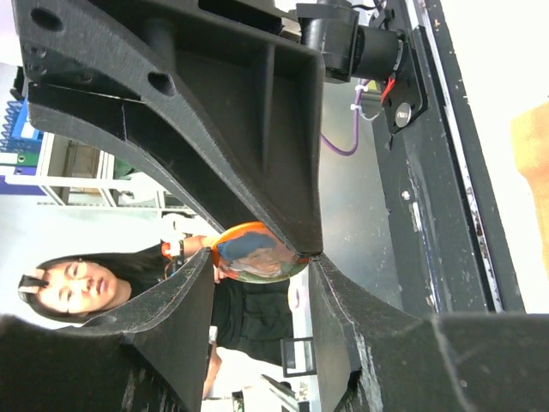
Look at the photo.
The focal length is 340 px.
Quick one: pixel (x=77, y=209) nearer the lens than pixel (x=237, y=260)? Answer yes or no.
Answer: No.
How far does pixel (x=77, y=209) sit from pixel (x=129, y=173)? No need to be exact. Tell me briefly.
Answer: About 0.55 m, straight-line.
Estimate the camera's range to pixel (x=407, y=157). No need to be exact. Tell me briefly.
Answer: 0.42 m, roughly.
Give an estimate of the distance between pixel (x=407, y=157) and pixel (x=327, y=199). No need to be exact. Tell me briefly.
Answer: Somewhere around 0.25 m.
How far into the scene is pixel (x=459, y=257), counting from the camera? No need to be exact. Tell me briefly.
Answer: About 0.34 m.
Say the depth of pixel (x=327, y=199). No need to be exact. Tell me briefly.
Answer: Roughly 0.66 m.
